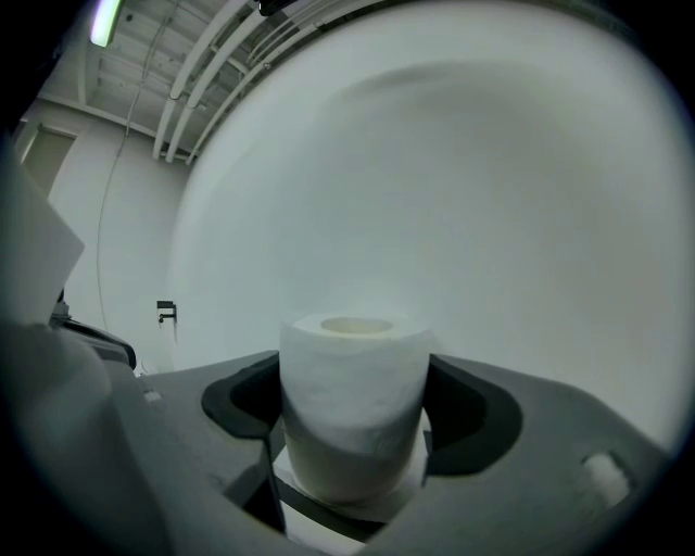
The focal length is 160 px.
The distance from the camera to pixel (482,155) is 10 cm.
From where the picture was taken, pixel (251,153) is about 29 cm away.
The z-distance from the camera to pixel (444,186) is 12 cm.
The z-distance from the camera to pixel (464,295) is 10 cm.
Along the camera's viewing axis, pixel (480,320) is 10 cm out.
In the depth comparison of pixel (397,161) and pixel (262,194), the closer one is pixel (397,161).
